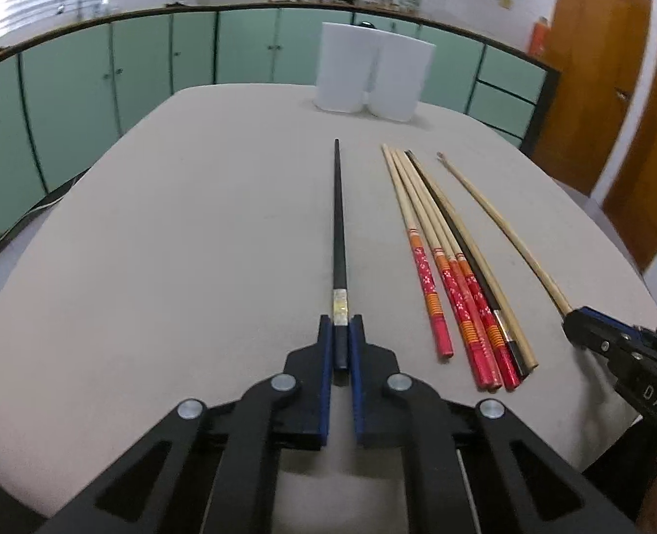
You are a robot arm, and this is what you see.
Query: Work out how far the beige table near (167,250) is from the camera's viewpoint. No need to be exact.
Result: 153 mm
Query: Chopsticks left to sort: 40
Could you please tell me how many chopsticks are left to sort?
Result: 40 chopsticks
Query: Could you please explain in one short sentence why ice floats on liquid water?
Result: Ice floats because it is less dense than liquid water.
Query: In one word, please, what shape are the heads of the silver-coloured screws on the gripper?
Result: Round
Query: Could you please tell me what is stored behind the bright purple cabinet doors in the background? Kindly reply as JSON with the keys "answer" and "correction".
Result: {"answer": null, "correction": "The cabinet doors are pale green, not purple, and they are closed, so their contents can't be seen."}
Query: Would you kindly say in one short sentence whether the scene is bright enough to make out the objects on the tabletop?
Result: Yes, the scene is well lit and the objects on the tabletop are easy to make out.
